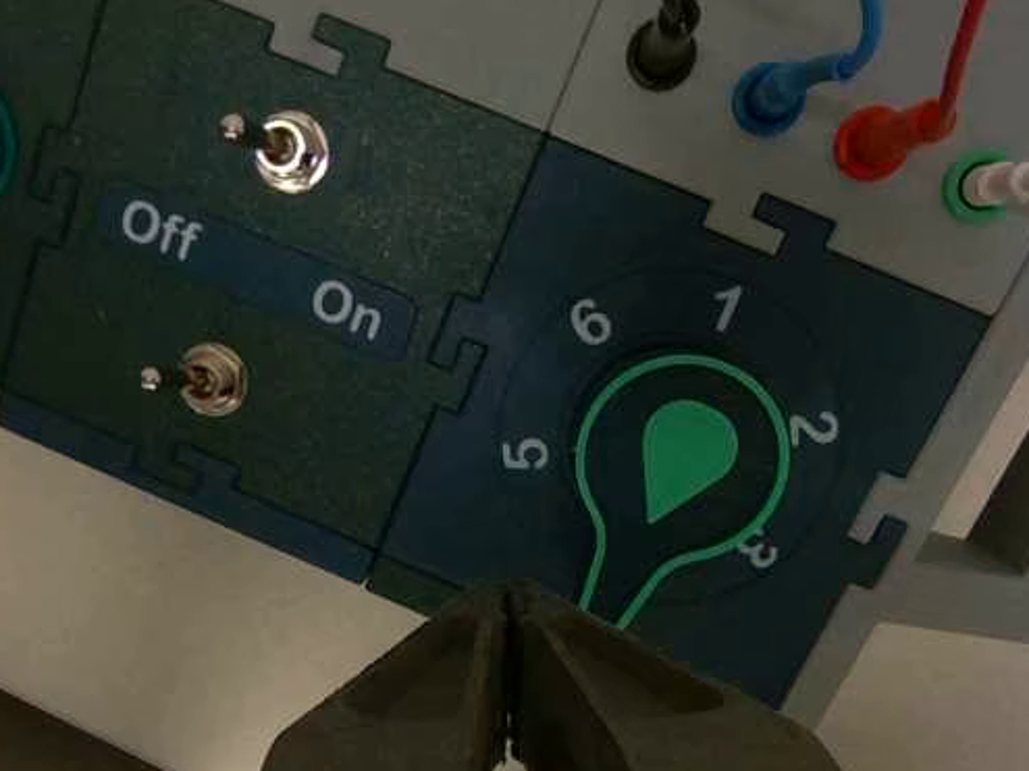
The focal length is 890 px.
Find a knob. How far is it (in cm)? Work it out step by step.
Location: (676, 464)
Endpoints: (580, 493), (785, 484)
Apparent span = √((785 - 580)² + (493 - 484)²) = 205 px
Physical span ≈ 4.0 cm
Distance = focal length · physical span / apparent span = 890 · 4.0 / 205 = 17.4 cm
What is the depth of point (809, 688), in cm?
20.3
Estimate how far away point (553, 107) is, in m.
0.184
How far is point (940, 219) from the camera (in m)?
0.179
